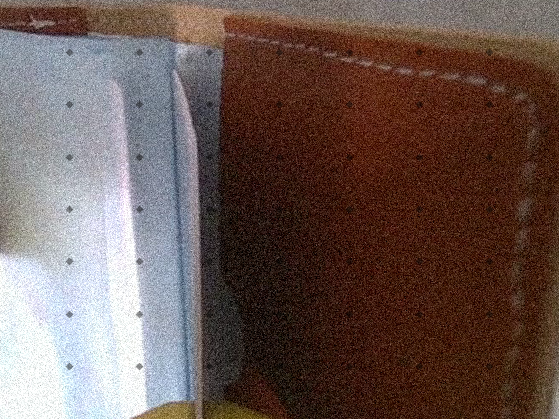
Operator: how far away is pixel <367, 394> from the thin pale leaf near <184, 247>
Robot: 4.0 centimeters
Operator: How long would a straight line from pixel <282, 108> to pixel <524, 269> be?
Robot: 4.3 centimeters
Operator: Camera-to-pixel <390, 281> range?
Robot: 10.6 centimeters
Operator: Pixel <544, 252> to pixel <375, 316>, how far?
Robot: 2.7 centimeters
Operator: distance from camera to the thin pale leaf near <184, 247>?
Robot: 12.1 centimeters
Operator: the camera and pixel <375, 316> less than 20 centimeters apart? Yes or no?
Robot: yes
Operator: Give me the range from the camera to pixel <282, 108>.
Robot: 10.8 centimeters
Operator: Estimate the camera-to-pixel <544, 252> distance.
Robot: 9.7 centimeters
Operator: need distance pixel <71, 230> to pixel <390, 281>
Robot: 6.4 centimeters
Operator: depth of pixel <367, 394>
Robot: 11.4 centimeters
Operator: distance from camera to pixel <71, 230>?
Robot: 13.0 centimeters
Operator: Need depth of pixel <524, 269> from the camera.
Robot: 9.8 centimeters
